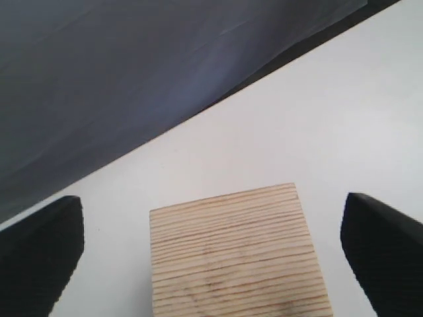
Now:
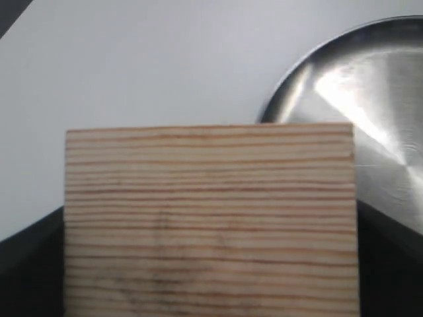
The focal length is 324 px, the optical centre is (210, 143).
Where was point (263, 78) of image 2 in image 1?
out of view
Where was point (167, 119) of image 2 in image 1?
out of view
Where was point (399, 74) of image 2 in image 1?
out of view
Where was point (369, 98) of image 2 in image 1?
out of view
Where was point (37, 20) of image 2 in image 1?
[262, 110]
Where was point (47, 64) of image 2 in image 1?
[262, 179]
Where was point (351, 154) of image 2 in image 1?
moved
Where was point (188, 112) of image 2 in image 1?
out of view
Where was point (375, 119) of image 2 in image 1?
out of view
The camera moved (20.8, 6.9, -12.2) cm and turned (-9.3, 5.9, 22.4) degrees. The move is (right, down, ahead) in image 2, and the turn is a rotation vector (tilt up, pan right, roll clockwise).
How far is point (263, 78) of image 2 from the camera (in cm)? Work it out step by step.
In image 1: out of view, so can't triangulate
Depth ≈ 31.9 cm
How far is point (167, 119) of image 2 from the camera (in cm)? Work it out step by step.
In image 1: out of view, so can't triangulate
Depth ≈ 33.5 cm
